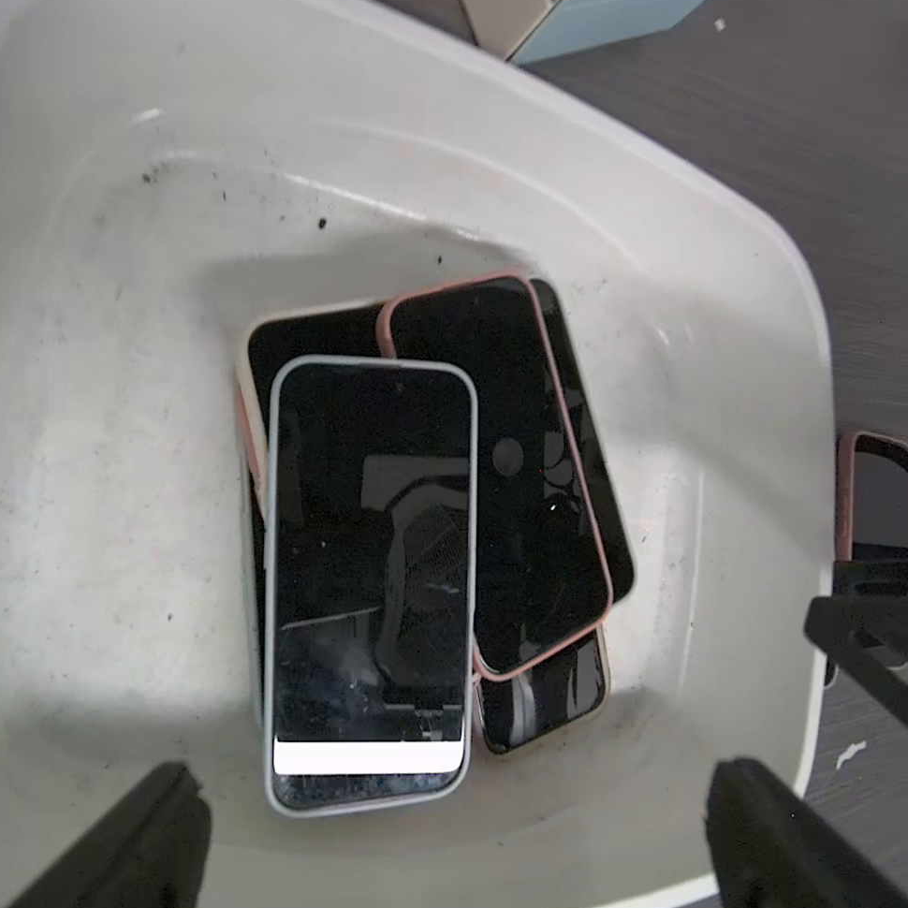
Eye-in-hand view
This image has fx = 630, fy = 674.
Sideways move to line up with the phone at pixel (375, 424), please. Report lengths in centimetres.
Best guess: 2.2 cm left.
what's the forward distance to the phone at pixel (375, 424) from the fingertips along the gripper's pointing direction
Report lengths in centimetres.
13.8 cm or so.
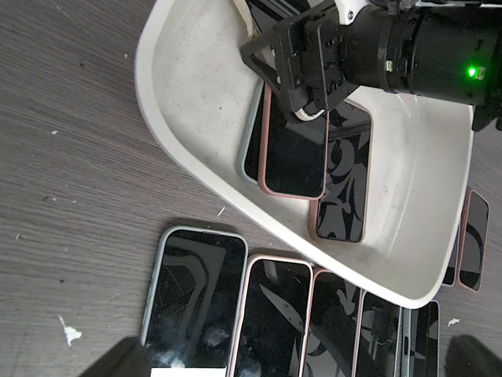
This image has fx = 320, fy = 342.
Sideways move to line up with the pink-cased phone at pixel (256, 258), please. Report lengths in centimetres.
Best guess: 2.9 cm left.
what's the forward distance to the pink-cased phone at pixel (256, 258) from the fingertips along the gripper's pointing direction
Report lengths in centimetres.
17.0 cm or so.
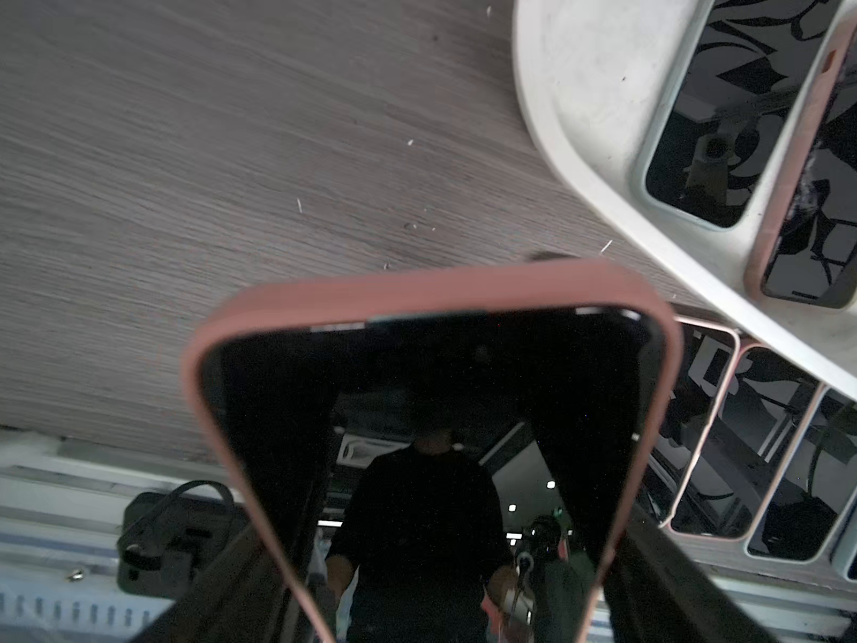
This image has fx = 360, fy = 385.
Sideways move to line up with the top phone at pixel (758, 45), please. Report lengths in centimetres.
Best guess: 17.0 cm right.
what's the forward distance to the top phone at pixel (758, 45) from the fingertips along the gripper's pointing direction
Report lengths in centimetres.
16.9 cm or so.
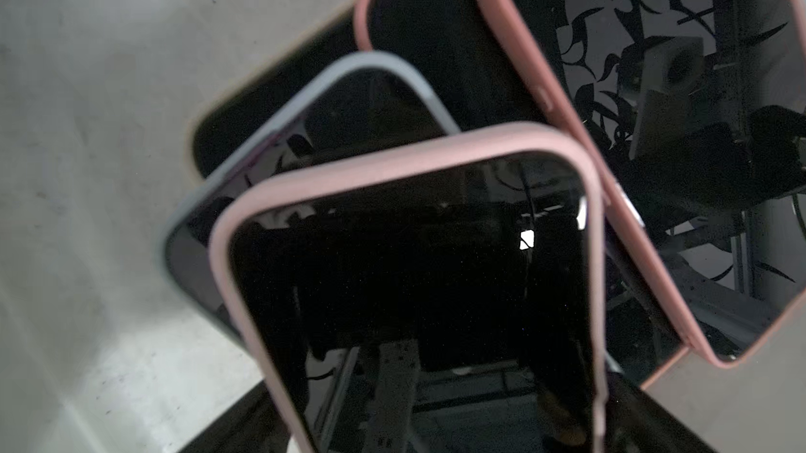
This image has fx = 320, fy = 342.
Sideways move to line up with the pink-cased phone at pixel (502, 13), please. Report lengths in centimetres.
Best guess: 1.4 cm right.
what's the forward distance to the pink-cased phone at pixel (502, 13) from the fingertips along the gripper's pointing direction
Report lengths in centimetres.
1.5 cm or so.
